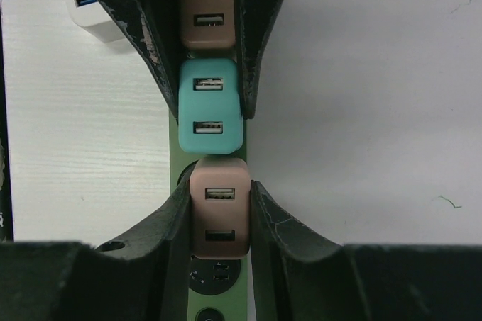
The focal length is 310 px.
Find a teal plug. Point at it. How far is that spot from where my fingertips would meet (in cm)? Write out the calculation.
Where the fingertips would meet: pixel (220, 186), depth ≈ 15.0 cm
Teal plug: pixel (209, 117), depth ≈ 12.7 cm
Forward = object depth - fingertip depth = 12.7 - 15.0 = -2.3 cm
Right of the fingertips ≈ -0.4 cm
Down from the fingertips ≈ -3.1 cm
Distance = √(forward² + right² + down²) = √((-2.3)² + (-0.4)² + (-3.1)²) = 3.9 cm
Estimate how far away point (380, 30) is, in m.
0.198
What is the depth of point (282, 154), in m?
0.208
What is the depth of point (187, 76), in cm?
12.6
